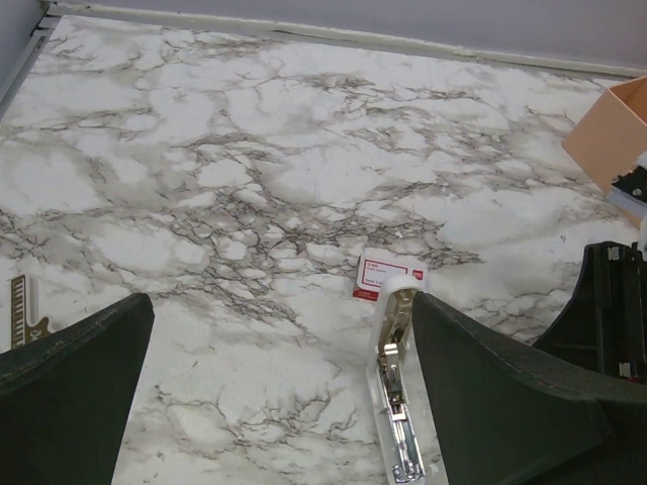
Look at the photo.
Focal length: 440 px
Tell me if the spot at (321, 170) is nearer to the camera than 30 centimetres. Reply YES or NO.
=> NO.
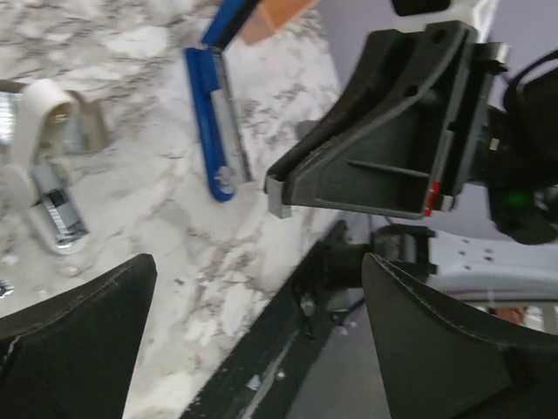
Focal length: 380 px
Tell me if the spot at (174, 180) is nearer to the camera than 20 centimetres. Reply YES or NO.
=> NO.
